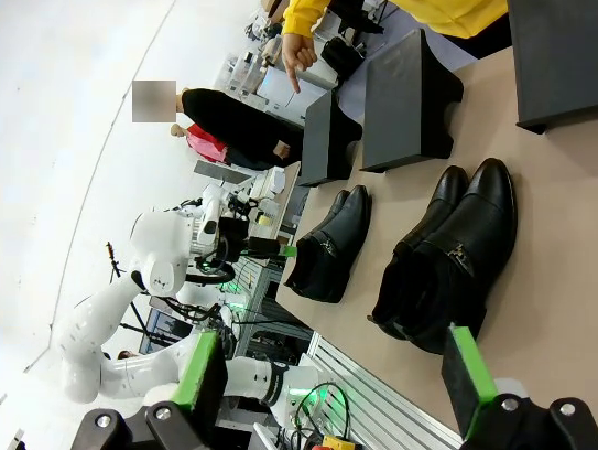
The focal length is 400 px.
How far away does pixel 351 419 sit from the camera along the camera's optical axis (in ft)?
2.897

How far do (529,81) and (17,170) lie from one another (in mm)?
5282

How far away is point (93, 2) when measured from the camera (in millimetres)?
4147

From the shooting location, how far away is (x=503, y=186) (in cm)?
46.9

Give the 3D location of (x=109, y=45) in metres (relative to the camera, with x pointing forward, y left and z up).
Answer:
(4.352, 2.443, 2.273)

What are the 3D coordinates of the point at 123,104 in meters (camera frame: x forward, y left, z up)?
(4.565, 2.225, 1.516)

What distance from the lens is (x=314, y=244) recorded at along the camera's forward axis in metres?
0.855

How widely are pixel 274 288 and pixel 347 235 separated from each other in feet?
4.964

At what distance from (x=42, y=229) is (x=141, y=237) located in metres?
4.553

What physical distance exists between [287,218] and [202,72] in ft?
11.850

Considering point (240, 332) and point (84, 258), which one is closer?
point (240, 332)

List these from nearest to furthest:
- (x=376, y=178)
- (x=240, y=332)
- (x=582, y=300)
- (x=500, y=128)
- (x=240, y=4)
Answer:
(x=582, y=300) → (x=500, y=128) → (x=376, y=178) → (x=240, y=332) → (x=240, y=4)

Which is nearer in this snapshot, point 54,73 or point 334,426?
point 334,426

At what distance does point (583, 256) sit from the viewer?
348 millimetres

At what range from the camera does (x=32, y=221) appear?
4197 mm

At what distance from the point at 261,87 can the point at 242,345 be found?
289.1cm

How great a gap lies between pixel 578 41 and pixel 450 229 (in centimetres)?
28.1

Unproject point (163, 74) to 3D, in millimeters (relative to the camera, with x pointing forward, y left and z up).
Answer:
(4725, 1770, 1938)

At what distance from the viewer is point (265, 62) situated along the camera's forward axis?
166.23 inches

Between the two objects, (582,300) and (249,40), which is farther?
(249,40)

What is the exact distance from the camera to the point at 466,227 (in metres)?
0.465

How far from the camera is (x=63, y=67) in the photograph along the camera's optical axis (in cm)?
413.7

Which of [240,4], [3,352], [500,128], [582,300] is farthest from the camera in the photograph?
[240,4]
